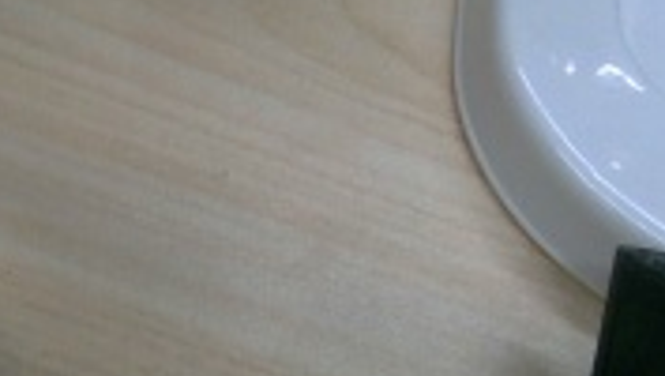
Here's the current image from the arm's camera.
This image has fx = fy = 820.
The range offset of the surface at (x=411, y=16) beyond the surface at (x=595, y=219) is 1 in.
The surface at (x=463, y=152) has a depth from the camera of 5 in.
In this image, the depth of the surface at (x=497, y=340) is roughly 4 in.
